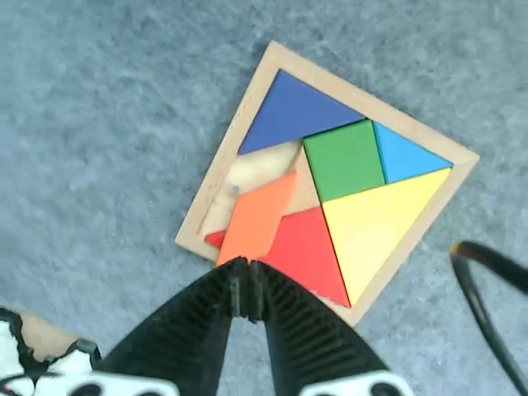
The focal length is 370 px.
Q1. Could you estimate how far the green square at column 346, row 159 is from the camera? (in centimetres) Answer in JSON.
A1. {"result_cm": 19.1}

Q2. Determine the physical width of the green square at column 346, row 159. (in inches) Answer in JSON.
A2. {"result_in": 1.4}

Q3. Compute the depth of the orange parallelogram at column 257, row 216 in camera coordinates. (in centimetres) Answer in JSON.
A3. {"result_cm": 20.4}

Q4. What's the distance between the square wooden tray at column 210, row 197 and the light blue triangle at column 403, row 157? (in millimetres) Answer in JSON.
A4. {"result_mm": 104}

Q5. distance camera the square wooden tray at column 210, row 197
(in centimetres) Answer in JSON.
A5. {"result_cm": 20.2}

